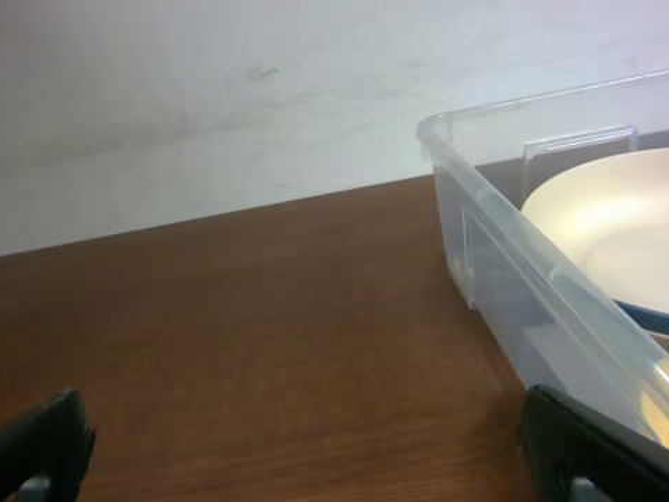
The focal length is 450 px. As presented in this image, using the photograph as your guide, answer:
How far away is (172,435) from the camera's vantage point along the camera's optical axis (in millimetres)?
309

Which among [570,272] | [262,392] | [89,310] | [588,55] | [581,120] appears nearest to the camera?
[570,272]

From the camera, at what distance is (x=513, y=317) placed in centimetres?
28.9

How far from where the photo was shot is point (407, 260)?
0.46m

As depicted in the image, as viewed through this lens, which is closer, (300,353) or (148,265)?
(300,353)

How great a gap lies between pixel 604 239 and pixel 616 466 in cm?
35.0

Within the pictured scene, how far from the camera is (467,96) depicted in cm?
58.7

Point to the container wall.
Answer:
[517,265]

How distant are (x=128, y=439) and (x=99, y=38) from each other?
18.07 inches

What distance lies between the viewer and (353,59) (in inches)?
21.86

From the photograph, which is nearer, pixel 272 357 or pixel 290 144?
pixel 272 357

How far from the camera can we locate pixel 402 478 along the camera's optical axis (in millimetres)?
259

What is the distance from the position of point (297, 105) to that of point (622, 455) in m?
0.56

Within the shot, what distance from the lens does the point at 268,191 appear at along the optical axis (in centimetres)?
62.4

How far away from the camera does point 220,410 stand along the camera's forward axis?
12.65 inches

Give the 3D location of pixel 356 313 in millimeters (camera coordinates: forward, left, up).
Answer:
(395, -18, -54)

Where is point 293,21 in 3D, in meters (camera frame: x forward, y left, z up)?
(0.530, 0.049, 0.270)

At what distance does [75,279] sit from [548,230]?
0.52 meters
